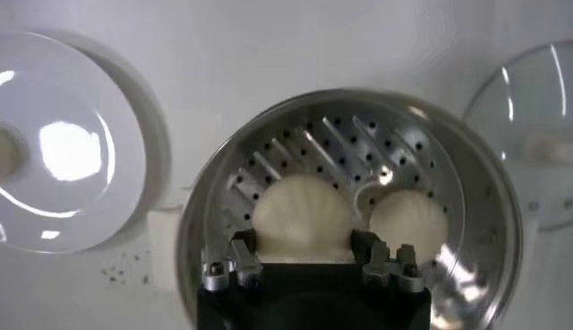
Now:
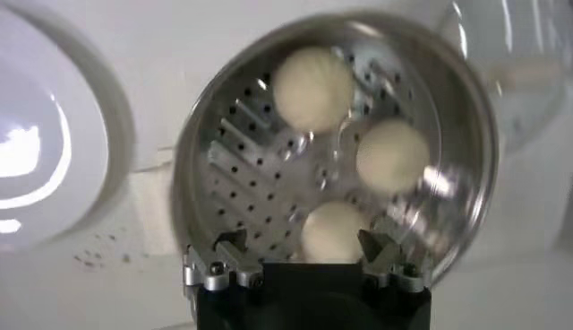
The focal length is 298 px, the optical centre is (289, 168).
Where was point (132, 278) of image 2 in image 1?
[148, 299]
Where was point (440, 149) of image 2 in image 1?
[463, 223]
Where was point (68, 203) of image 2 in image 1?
[104, 220]
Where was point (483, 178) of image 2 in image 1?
[505, 264]
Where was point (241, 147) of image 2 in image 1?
[256, 196]
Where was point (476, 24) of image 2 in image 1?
[521, 92]
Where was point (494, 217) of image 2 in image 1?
[538, 300]
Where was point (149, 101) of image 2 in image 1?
[187, 138]
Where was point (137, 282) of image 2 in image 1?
[152, 304]
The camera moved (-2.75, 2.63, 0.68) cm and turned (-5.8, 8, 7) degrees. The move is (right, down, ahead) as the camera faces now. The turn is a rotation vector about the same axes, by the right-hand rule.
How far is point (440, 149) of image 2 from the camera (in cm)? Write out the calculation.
Match in image 1: (463, 223)
Lens distortion: small
With the camera's turn undone = (463, 223) rotated by (5.8, -8, -7) degrees = (413, 172)
Disparity in x = 413 - 440 = -27 px
Pixels from centre = 413 - 289 = 124 px
Depth = (focal length * move right - pixels from centre * move ahead) / disparity = (298 * (-2.75) - 124 * 0.68) / (-27) = (-819.5 - 84.32) / (-27) = -903.82 / (-27) = 33.5 cm
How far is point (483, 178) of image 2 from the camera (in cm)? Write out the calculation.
Match in image 1: (505, 264)
Lens distortion: small
With the camera's turn undone = (505, 264) rotated by (5.8, -8, -7) degrees = (450, 204)
Disparity in x = 450 - 483 = -33 px
Pixels from centre = 450 - 289 = 161 px
Depth = (focal length * move right - pixels from centre * move ahead) / disparity = (298 * (-2.75) - 161 * 0.68) / (-33) = (-819.5 - 109.48) / (-33) = -928.98 / (-33) = 28.2 cm
